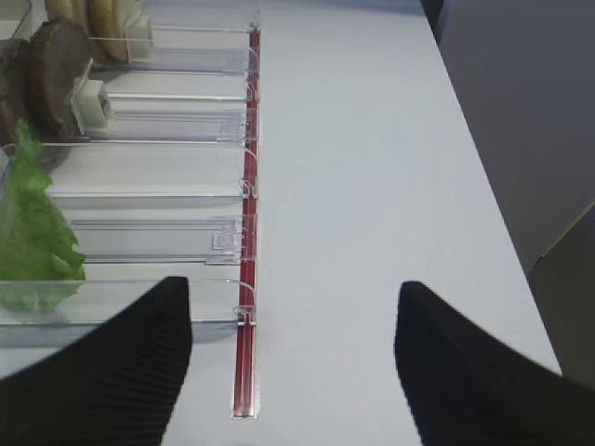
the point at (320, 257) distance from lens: 13.4 in
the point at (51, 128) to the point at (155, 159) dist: 3.1 in
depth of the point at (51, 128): 12.9 in
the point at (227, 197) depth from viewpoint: 14.1 in
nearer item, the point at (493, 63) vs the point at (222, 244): the point at (222, 244)
